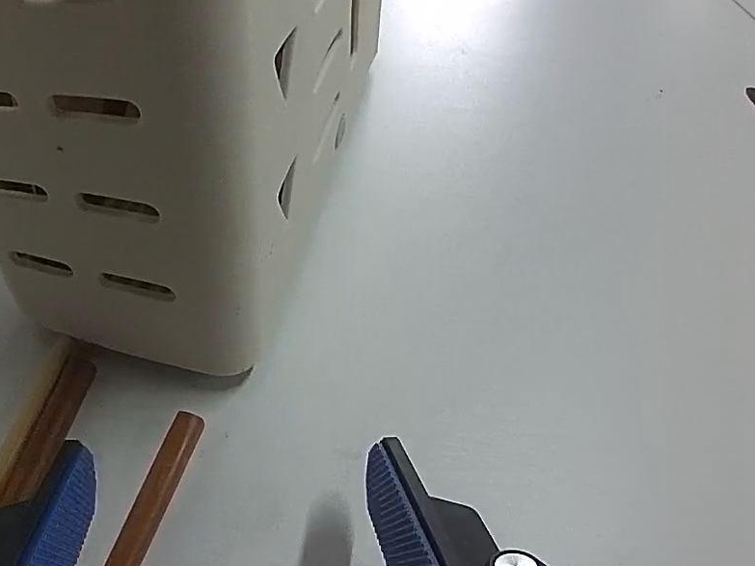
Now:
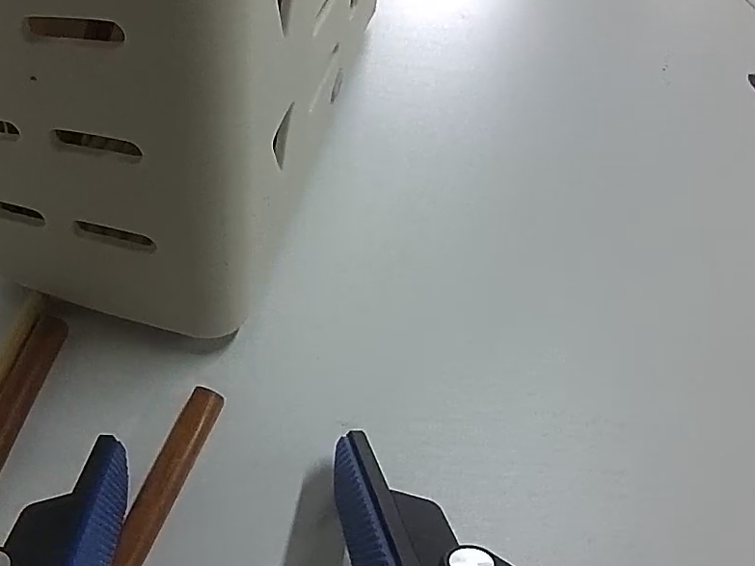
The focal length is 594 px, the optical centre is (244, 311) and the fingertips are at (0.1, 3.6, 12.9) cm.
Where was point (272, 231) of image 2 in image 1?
[282, 275]
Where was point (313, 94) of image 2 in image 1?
[317, 145]
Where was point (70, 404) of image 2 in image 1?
[99, 438]
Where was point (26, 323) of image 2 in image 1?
[56, 365]
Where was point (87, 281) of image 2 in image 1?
[112, 325]
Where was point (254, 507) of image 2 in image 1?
[271, 527]
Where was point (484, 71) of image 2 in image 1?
[487, 105]
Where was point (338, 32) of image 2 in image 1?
[340, 81]
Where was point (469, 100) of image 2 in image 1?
[473, 134]
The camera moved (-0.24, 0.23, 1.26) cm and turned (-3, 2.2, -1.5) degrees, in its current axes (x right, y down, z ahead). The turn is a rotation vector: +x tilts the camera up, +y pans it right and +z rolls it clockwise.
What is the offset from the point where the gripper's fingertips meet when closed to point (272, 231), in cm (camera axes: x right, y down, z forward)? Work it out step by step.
In image 1: (282, 275)
Lens distortion: too large to triangulate
Depth ≈ 14.5 cm
Right of the camera = (x − centre x) × depth / focal length = (272 − 244) × 14.5 / 594 = 0.7 cm
Down from the camera = (y − centre y) × depth / focal length = (231 − 311) × 14.5 / 594 = -2.0 cm
From the fingertips = (right, down, depth) − fingertips = (0.7, -2.0, 14.5) − (0.1, 3.6, 12.9) = (0.6, -5.6, 1.6) cm
Between the fingers? no
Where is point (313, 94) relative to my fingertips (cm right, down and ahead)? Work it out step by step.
In image 1: (317, 145)
Lens distortion: too large to triangulate
Depth ≈ 15.4 cm
Right of the camera ≈ 1.9 cm
Down from the camera ≈ -5.9 cm
From the fingertips = (right, down, depth) − fingertips = (1.9, -5.9, 15.4) − (0.1, 3.6, 12.9) = (1.8, -9.5, 2.5) cm
Between the fingers? no
